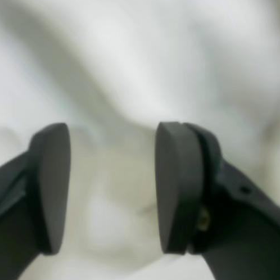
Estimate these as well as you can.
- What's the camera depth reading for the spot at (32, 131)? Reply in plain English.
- I'd estimate 16 centimetres.
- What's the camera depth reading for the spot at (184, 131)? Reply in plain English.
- I'd estimate 10 centimetres.
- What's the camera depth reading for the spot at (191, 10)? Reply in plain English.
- I'd estimate 18 centimetres.
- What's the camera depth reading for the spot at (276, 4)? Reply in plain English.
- I'd estimate 19 centimetres.
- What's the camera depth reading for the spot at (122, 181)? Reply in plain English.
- I'd estimate 17 centimetres.
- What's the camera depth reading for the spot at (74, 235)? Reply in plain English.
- I'd estimate 16 centimetres.
